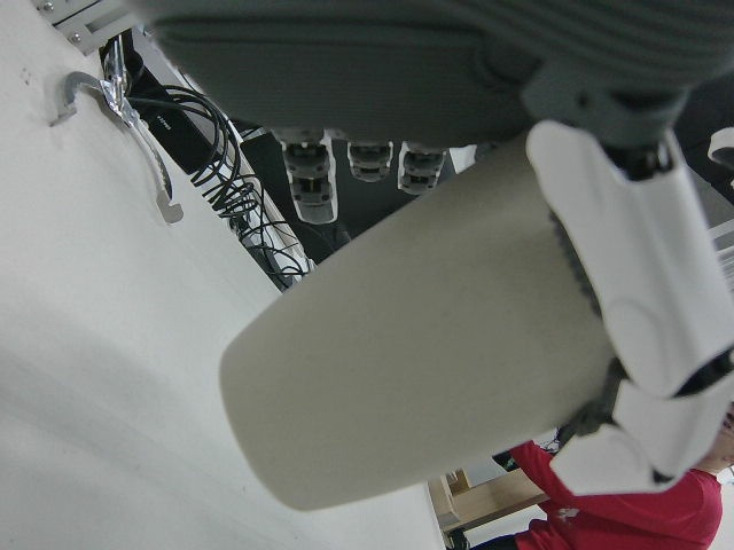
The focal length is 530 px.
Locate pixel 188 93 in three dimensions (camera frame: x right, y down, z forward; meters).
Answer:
(-0.236, -0.235, 0.693)

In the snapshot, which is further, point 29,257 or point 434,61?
point 29,257

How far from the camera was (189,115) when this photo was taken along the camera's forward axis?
0.792 m

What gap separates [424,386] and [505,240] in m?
0.036

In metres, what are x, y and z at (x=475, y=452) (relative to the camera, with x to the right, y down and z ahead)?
(0.024, 0.040, 0.119)

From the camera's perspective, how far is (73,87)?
1.481 ft

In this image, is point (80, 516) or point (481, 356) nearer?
point (481, 356)

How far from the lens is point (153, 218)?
510 mm

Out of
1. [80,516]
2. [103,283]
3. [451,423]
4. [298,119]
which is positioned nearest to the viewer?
[298,119]

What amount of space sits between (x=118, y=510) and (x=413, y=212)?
0.295 m

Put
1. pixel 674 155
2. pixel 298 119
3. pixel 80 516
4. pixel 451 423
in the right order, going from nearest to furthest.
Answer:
pixel 674 155 < pixel 298 119 < pixel 451 423 < pixel 80 516

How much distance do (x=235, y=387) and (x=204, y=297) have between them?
0.435 metres

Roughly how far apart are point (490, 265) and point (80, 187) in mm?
402

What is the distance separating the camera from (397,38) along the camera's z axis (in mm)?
74

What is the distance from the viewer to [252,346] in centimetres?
13.3

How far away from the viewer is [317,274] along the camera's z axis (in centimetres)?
13.0

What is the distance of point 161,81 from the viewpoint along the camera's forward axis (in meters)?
0.721

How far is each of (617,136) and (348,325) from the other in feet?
0.225

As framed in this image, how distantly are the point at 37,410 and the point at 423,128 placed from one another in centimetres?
28.9

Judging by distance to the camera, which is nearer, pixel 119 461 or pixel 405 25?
pixel 405 25

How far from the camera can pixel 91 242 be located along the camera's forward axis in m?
0.399

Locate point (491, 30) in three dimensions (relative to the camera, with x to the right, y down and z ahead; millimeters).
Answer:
(15, -29, 64)

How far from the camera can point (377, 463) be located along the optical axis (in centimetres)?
12.3
